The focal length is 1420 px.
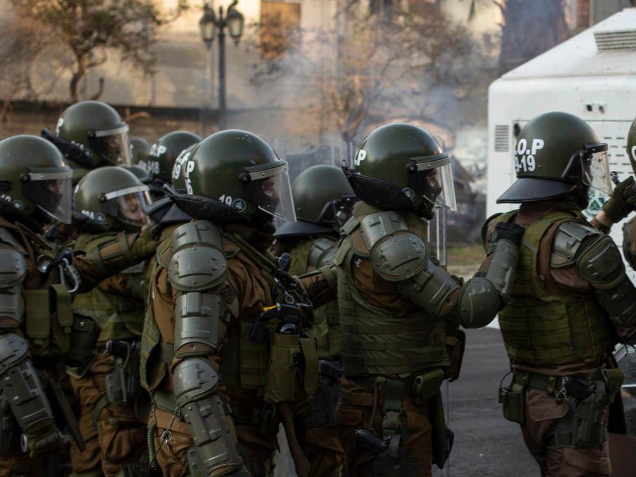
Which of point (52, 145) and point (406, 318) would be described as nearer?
point (406, 318)

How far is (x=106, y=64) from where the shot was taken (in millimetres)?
33063

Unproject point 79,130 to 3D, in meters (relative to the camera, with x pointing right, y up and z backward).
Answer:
(-1.21, 0.55, -7.57)

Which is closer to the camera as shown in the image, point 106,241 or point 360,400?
point 360,400

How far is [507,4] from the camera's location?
20457 millimetres

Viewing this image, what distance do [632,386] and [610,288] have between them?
4.44 meters

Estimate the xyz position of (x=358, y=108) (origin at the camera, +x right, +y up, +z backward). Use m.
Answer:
(0.90, 2.80, -30.78)

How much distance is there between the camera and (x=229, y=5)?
101ft

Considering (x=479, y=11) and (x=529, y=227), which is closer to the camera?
(x=529, y=227)

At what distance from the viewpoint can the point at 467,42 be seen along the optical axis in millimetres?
31848

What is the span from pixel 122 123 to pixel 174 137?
0.61m

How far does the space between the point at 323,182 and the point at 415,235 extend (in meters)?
1.63

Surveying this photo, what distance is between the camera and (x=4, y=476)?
17.0ft

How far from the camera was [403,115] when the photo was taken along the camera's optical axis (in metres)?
32.4

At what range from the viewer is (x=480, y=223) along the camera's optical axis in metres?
29.3

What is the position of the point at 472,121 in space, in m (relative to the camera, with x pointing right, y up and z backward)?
(3.70, 2.82, -34.02)

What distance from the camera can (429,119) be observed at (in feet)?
106

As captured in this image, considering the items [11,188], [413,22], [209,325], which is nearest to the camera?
[209,325]

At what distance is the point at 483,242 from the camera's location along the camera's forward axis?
17.1 feet

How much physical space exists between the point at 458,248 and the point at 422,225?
75.0ft

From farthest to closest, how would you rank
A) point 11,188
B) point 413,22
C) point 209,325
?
1. point 413,22
2. point 11,188
3. point 209,325

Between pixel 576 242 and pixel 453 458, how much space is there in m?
4.54

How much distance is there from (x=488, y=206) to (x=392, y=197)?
4036mm
